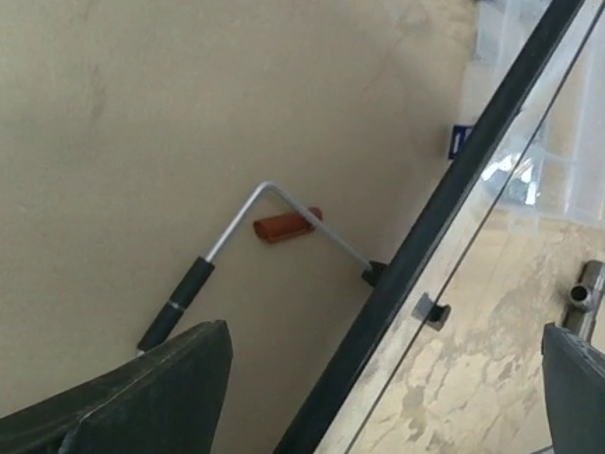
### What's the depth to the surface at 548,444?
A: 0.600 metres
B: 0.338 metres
A

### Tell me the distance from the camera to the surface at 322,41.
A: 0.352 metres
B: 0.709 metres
A

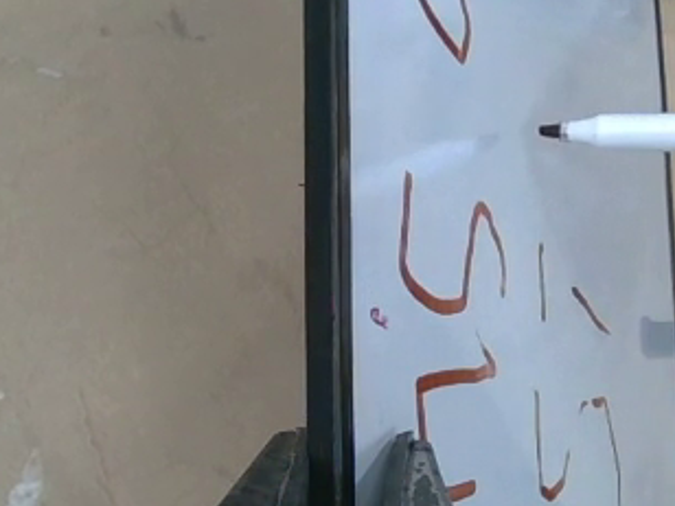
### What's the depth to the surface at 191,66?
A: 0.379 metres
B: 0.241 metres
A

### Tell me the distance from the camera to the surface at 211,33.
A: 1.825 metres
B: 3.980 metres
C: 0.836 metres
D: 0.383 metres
D

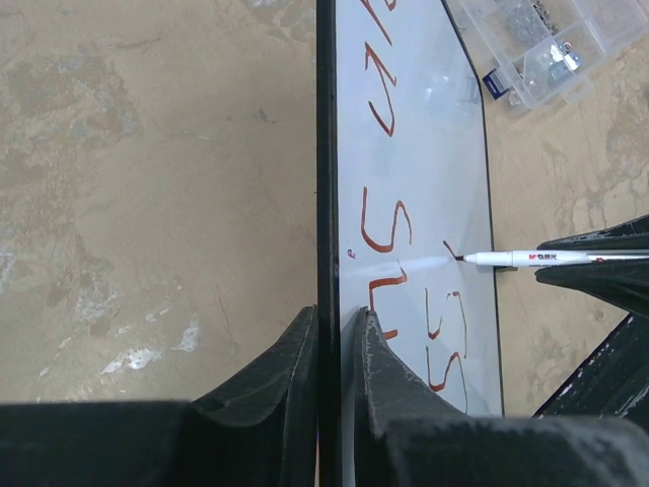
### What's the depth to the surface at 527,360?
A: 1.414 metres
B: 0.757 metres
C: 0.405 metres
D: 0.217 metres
C

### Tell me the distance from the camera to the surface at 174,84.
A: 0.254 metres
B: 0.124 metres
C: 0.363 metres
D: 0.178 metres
C

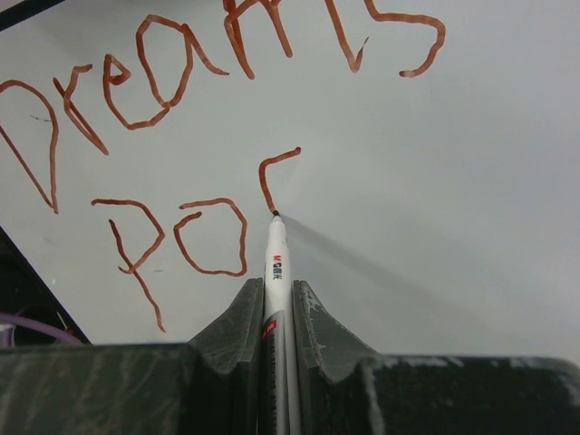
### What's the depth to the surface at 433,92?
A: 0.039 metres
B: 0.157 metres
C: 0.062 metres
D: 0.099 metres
B

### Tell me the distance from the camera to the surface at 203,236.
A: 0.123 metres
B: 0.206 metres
B

